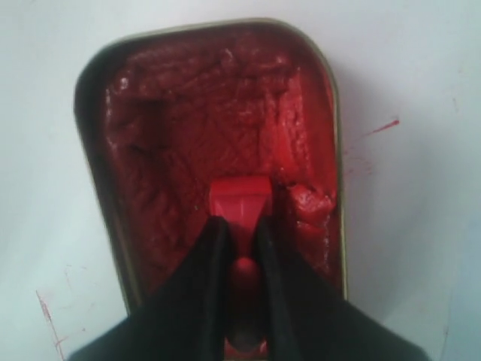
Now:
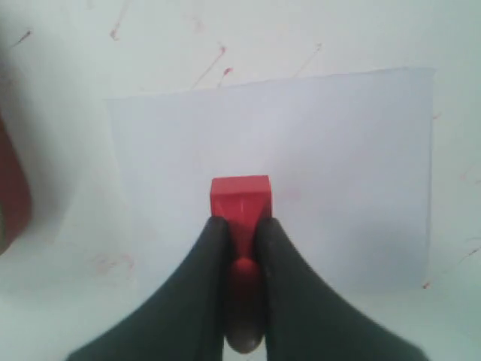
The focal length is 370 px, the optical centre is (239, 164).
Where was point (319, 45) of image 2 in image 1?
out of view
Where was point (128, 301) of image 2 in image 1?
out of view
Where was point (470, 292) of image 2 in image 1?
out of view
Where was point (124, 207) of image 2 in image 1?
[431, 332]
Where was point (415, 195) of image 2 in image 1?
out of view
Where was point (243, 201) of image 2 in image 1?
moved
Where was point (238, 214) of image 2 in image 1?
moved
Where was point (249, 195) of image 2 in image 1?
moved
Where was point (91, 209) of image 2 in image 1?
[387, 323]
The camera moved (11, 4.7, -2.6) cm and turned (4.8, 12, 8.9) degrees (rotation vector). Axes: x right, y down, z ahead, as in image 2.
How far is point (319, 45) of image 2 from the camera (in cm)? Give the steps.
Same point in image 1: out of view, so can't triangulate
Estimated depth ≈ 16.1 cm
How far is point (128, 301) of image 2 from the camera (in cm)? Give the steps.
Same point in image 1: out of view, so can't triangulate
Estimated depth ≈ 18.9 cm
